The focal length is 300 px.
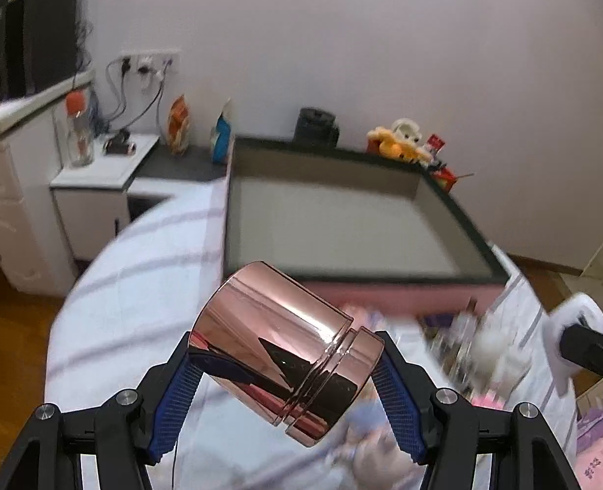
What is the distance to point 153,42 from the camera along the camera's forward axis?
2.717ft

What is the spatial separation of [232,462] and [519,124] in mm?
1675

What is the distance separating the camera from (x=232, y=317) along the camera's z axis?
0.09m

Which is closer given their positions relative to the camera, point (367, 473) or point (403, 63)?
point (367, 473)

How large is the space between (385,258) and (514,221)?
1.75 metres

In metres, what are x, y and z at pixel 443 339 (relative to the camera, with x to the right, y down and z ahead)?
(0.124, 0.080, 0.231)

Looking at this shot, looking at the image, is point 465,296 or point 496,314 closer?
point 465,296

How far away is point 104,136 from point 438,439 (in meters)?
1.35

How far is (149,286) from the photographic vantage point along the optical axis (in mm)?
231

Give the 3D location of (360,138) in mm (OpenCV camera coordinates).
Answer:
(244, -438, 1179)

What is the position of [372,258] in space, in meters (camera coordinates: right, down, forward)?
(0.077, 0.015, 0.320)

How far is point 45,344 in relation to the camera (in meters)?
0.75

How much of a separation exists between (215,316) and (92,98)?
1285mm

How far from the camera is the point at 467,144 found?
121.0cm

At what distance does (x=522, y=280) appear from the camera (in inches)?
14.46

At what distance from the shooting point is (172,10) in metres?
0.76

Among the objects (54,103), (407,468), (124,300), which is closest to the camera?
(407,468)

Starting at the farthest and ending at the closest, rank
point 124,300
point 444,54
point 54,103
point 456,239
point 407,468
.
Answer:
point 444,54 > point 54,103 > point 456,239 > point 124,300 > point 407,468

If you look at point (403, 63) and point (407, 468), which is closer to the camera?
point (407, 468)

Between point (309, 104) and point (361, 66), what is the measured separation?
255 mm

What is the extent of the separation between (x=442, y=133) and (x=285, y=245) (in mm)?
1192

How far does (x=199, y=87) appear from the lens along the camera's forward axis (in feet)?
3.20

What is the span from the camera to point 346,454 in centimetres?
16.6
